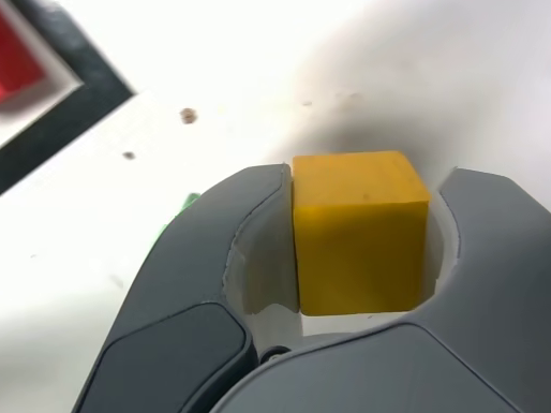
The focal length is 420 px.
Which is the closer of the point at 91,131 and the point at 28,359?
the point at 91,131

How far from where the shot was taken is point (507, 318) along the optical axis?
0.202 feet

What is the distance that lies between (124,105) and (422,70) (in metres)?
0.148

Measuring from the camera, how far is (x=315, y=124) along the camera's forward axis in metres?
0.216

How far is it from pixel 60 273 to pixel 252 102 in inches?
6.01

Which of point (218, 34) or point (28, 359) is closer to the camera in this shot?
point (218, 34)

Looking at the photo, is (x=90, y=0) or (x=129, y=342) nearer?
(x=129, y=342)

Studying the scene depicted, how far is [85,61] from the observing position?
19.7 cm

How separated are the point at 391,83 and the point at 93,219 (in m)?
0.176

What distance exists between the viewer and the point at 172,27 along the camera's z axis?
0.192 meters

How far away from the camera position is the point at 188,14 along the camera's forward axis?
0.190 m

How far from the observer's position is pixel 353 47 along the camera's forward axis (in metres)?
0.199

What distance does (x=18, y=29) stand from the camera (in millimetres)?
189

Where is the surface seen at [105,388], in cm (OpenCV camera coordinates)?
(-2.6, 2.8, 6.5)

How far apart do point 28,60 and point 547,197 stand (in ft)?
0.935

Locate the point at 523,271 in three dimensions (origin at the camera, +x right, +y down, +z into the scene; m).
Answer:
(0.042, 0.011, 0.069)

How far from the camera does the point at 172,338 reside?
0.071m

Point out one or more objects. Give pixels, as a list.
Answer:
- yellow cube (358, 231)
